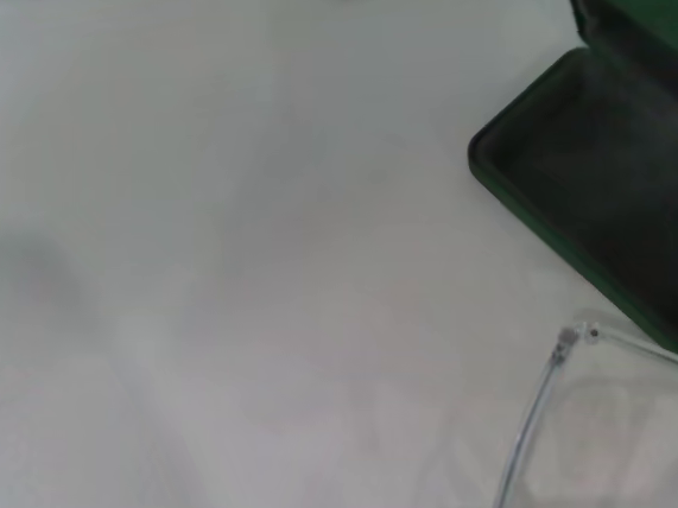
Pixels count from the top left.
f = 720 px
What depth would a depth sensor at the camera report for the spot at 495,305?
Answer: 28.1 centimeters
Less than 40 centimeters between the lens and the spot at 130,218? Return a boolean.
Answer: true
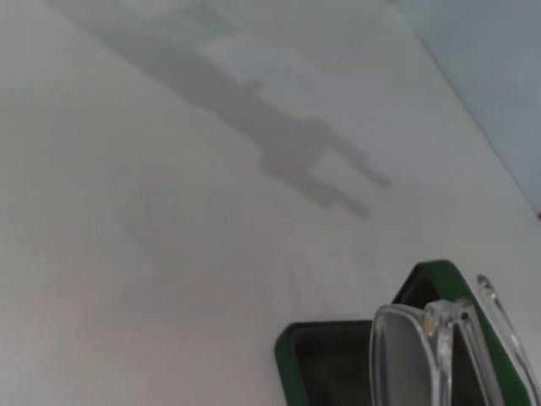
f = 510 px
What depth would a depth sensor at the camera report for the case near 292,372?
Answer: 25.7 centimeters
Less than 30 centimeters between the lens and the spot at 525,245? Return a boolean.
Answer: false
